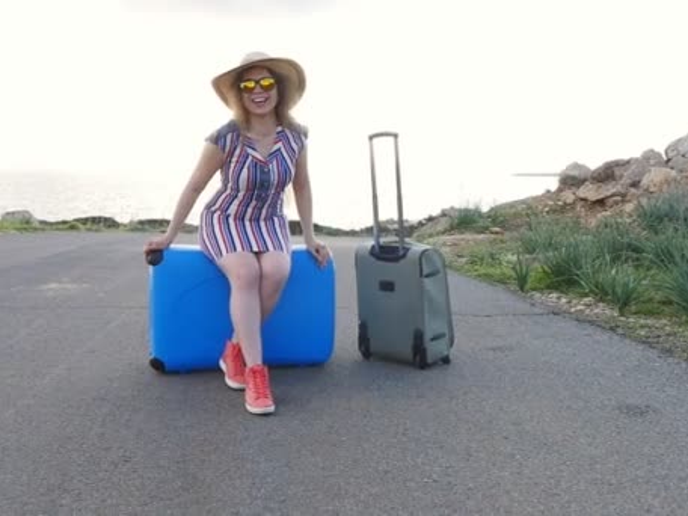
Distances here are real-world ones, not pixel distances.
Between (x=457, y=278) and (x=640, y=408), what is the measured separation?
4523 millimetres

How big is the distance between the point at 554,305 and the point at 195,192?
131 inches

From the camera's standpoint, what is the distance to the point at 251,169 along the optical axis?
12.8 feet

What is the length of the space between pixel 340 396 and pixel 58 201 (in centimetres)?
3121

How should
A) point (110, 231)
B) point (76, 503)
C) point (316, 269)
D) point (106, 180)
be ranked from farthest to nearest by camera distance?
point (106, 180) > point (110, 231) > point (316, 269) > point (76, 503)

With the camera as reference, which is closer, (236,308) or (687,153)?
(236,308)

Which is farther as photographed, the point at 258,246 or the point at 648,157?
the point at 648,157

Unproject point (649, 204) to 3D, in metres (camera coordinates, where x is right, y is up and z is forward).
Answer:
(3.53, 0.62, 9.44)

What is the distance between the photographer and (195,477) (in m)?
2.77

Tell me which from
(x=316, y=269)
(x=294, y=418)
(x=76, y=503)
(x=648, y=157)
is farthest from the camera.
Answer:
(x=648, y=157)

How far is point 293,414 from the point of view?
351 centimetres

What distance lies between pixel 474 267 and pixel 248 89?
17.4 ft

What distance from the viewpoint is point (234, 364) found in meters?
3.94

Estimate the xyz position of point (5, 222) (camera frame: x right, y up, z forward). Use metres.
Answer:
(-8.17, 0.86, 19.08)

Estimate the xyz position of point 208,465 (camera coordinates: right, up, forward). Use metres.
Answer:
(-0.49, -0.75, 2.88)

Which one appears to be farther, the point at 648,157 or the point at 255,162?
the point at 648,157

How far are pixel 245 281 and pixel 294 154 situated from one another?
2.33 feet

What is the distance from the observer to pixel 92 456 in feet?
9.64

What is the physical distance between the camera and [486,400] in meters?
3.71

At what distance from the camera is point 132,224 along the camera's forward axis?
73.9ft

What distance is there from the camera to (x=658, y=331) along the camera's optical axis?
5.09 m

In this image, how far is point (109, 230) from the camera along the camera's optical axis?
67.0ft

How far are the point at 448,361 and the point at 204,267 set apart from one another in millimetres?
1422
